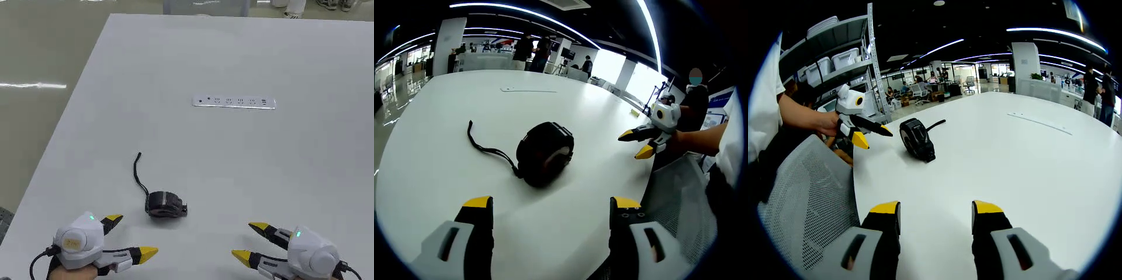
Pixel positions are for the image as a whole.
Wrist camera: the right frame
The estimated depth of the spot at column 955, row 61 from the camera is 514 cm.
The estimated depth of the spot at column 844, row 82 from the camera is 106 cm.
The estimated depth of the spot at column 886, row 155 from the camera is 33 cm.
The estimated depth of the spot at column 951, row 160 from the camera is 26 cm.
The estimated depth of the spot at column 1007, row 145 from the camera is 27 cm.
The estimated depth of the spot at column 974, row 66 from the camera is 510 cm.
